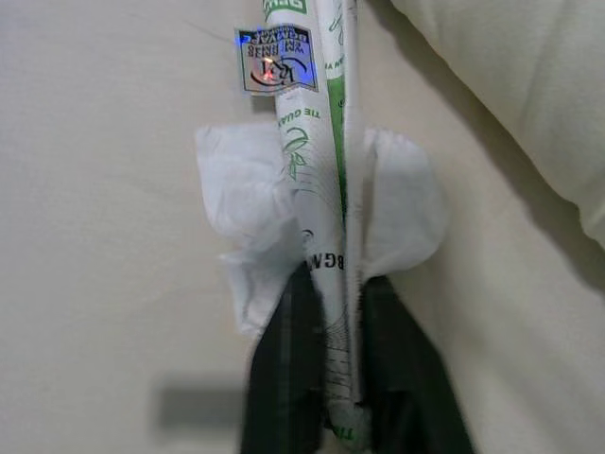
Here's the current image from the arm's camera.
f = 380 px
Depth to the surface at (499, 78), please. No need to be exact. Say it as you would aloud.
nine centimetres
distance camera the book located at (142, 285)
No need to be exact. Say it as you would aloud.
not in view
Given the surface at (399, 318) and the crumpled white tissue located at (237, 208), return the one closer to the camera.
the surface at (399, 318)
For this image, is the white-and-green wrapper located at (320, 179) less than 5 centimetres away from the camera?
no
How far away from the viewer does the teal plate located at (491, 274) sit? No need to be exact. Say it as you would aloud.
not in view
